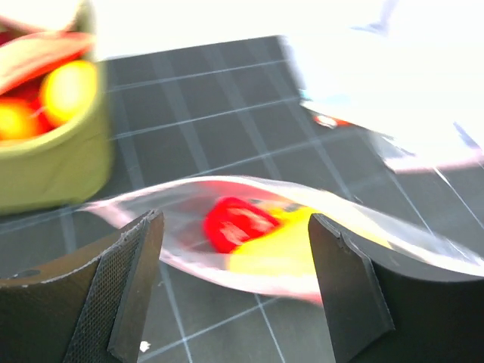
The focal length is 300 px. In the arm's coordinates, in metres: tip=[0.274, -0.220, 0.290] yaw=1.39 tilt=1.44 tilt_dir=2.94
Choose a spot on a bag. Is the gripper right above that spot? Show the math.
Bag: at (185, 203)
Spot straight below the gripper: (205, 309)
Error right in the picture ≈ -0.037 m
Error up in the picture ≈ 0.142 m
Picture right, in the arm's axes = (cos(yaw), sin(yaw)) = (cos(1.39), sin(1.39)) = (0.180, 0.984)
Picture up, in the arm's axes = (-sin(yaw), cos(yaw)) = (-0.984, 0.180)
Move = error right × picture right + error up × picture up = -0.037 × (0.180, 0.984) + 0.142 × (-0.984, 0.180) = (-0.146, -0.011) m
New position = tip + move = (0.274, -0.220) + (-0.146, -0.011) = (0.128, -0.231) m
Length of the move = √((-0.146)² + (-0.011)²) = 0.146 m
Lined up (within 0.02 m)? 0.146 ≥ 0.02, so no
